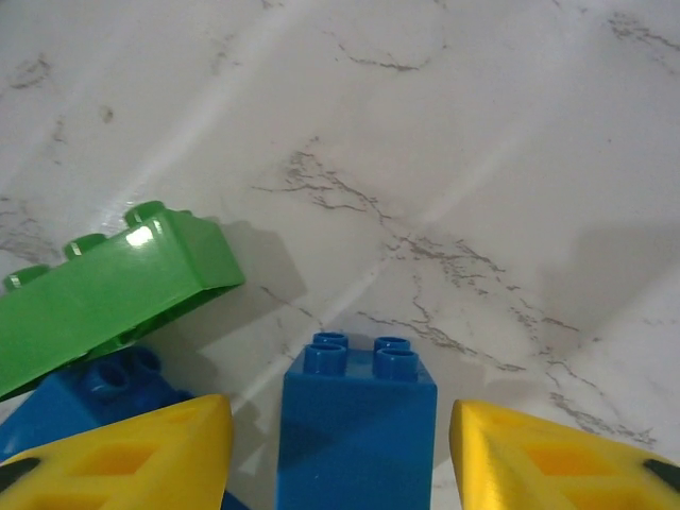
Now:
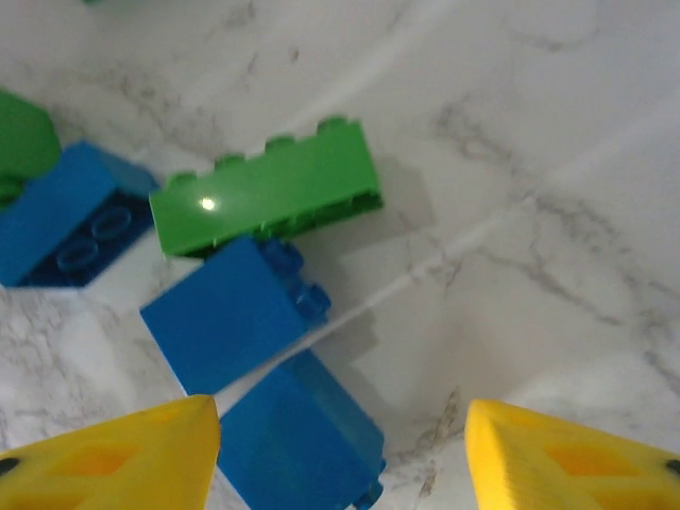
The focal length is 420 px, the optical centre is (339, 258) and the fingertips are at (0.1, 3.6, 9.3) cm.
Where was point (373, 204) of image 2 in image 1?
[226, 288]
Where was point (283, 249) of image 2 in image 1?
[120, 365]
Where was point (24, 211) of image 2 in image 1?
out of view
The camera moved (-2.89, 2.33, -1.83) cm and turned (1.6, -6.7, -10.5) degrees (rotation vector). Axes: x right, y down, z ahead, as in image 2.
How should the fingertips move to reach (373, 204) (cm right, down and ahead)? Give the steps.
Match in image 1: (226, 288)
Lens distortion: small
With the camera's turn undone = (226, 288) rotated by (-1.6, 6.7, 10.5) degrees = (272, 283)
Parallax in x = 272 - 373 = -101 px
Pixels from centre = 272 - 339 = -67 px
Depth = (focal length · move right - pixels from centre · move ahead) / parallax = (420 · (-2.89) - (-67) · (-1.83)) / (-101) = (-1213.8 - 122.61) / (-101) = -1336.41 / (-101) = 13.2 cm
Right of the camera = (x - centre x) · depth / focal length = (373 - 339) · 13.2 / 420 = 1.1 cm
Down from the camera = (y - centre y) · depth / focal length = (204 - 258) · 13.2 / 420 = -1.7 cm
Offset = (right, down, depth) - fingertips = (1.1, -1.7, 13.2) - (0.1, 3.6, 9.3) = (1.0, -5.3, 3.9) cm
If I closed now, would that point be between the fingertips? no
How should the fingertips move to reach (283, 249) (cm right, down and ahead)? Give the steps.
Match in image 1: (120, 365)
Lens distortion: small
With the camera's turn undone = (120, 365) rotated by (-1.6, 6.7, 10.5) degrees = (162, 336)
Parallax in x = 162 - 283 = -121 px
Pixels from centre = 162 - 339 = -177 px
Depth = (focal length · move right - pixels from centre · move ahead) / parallax = (420 · (-2.89) - (-177) · (-1.83)) / (-121) = (-1213.8 - 323.91) / (-121) = -1537.71 / (-121) = 12.7 cm
Right of the camera = (x - centre x) · depth / focal length = (283 - 339) · 12.7 / 420 = -1.7 cm
Down from the camera = (y - centre y) · depth / focal length = (249 - 258) · 12.7 / 420 = -0.3 cm
Offset = (right, down, depth) - fingertips = (-1.7, -0.3, 12.7) - (0.1, 3.6, 9.3) = (-1.8, -3.9, 3.4) cm
If I closed now, would that point be between the fingertips? no
